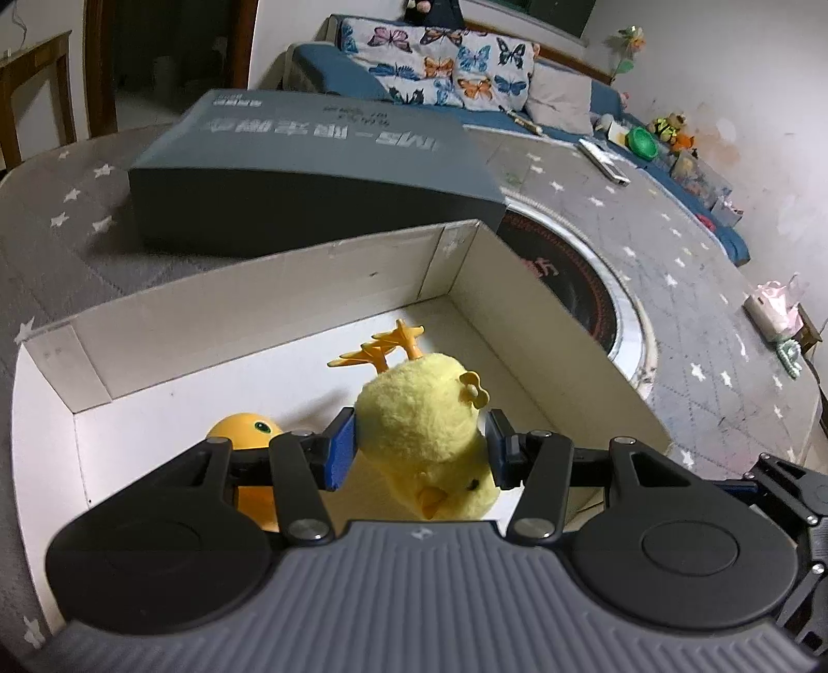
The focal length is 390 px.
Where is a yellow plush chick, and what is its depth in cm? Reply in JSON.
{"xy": [418, 433], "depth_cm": 12.6}
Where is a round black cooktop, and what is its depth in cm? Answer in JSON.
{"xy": [547, 255], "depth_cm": 38.1}
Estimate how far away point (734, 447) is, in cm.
26.6
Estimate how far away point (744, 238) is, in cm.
194.8
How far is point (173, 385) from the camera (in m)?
0.18
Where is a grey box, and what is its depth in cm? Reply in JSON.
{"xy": [254, 174], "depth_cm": 22.3}
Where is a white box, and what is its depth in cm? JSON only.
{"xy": [119, 386], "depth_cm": 16.2}
